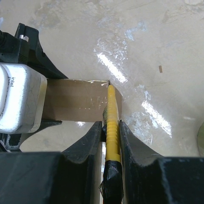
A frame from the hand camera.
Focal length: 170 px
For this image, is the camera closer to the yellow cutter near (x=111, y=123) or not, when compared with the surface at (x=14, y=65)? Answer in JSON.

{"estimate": false}

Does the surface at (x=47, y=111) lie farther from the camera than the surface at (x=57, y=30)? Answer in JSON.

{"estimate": false}

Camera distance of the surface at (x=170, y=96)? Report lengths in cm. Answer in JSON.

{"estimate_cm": 38.9}

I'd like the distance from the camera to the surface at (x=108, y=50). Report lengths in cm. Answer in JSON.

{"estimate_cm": 42.8}

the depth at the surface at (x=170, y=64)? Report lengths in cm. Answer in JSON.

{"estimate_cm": 39.4}

